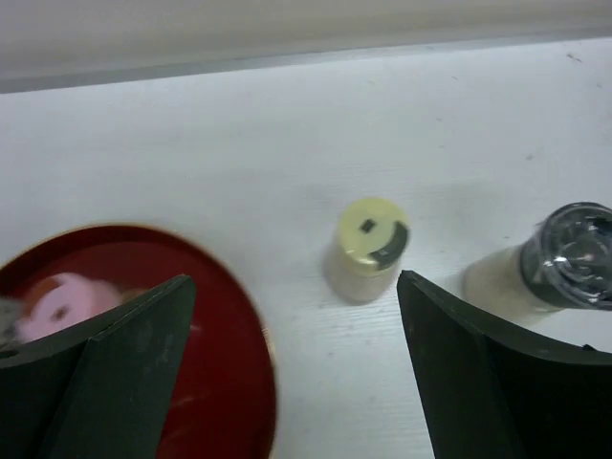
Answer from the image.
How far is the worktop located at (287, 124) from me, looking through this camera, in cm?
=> That's 39.6 cm.
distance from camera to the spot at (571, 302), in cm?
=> Looks like 20.5 cm.
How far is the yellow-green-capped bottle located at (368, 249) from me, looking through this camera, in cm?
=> I'd say 23.9 cm.
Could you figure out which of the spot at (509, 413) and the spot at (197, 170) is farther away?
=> The spot at (197, 170) is further.
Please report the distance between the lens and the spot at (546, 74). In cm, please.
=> Depth: 40.1 cm.
